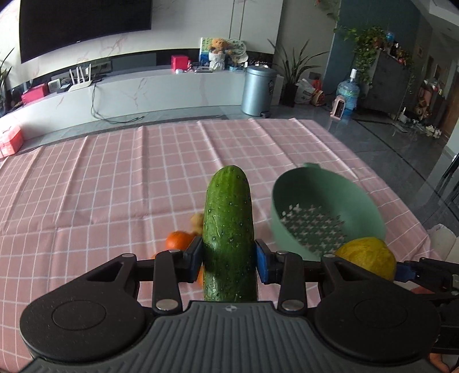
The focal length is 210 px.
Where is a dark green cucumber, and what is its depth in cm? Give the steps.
Position in the image: (230, 254)
Endpoints: (202, 234), (253, 233)
Size in pixels = sqrt((253 - 202)^2 + (234 - 233)^2) = 51 px
Actual size ≈ 3.4 cm
Depth = focal length * actual size / size in pixels = 210 * 3.4 / 51 = 14.0 cm
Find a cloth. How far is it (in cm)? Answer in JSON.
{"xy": [80, 202], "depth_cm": 34.6}
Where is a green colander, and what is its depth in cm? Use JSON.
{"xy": [319, 210], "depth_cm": 39.2}
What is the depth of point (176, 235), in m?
0.285
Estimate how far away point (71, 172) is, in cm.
40.4
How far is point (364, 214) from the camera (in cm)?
32.7
